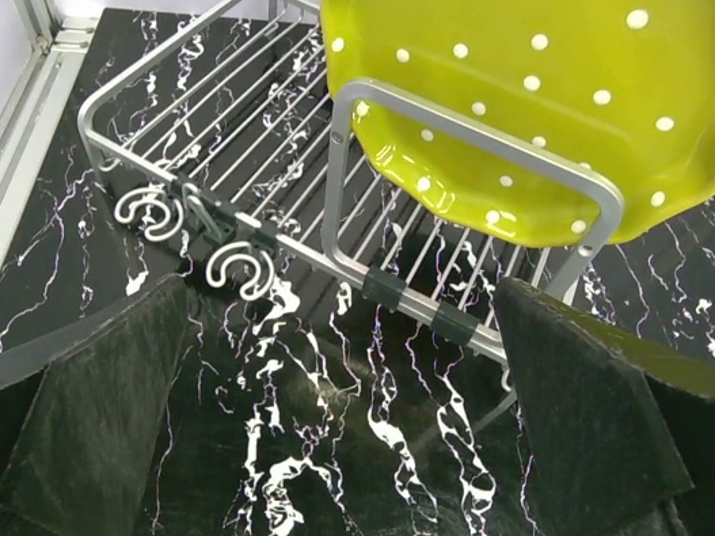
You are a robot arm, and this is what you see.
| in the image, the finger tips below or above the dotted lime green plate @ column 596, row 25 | below |
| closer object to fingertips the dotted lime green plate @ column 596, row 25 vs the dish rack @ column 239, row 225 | dotted lime green plate |
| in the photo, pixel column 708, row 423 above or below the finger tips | below |
